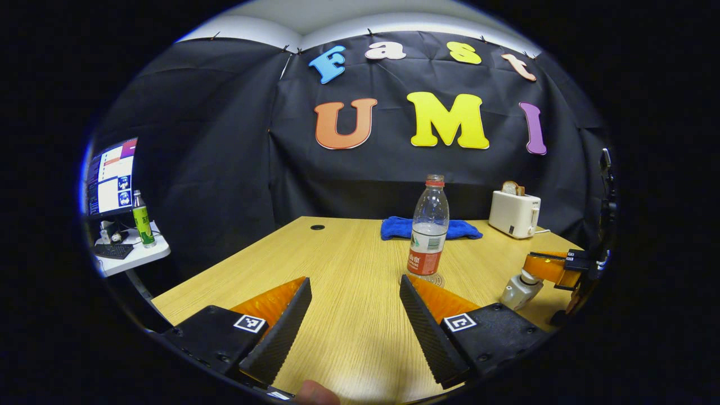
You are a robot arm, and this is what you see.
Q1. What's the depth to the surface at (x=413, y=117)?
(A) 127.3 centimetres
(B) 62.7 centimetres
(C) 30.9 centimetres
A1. B

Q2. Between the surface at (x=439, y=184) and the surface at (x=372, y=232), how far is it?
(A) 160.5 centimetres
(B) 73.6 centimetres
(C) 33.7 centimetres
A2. C

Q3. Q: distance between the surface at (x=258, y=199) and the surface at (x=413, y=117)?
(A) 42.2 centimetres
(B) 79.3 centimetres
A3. B

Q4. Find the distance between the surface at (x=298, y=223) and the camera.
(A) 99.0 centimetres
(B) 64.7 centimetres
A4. B

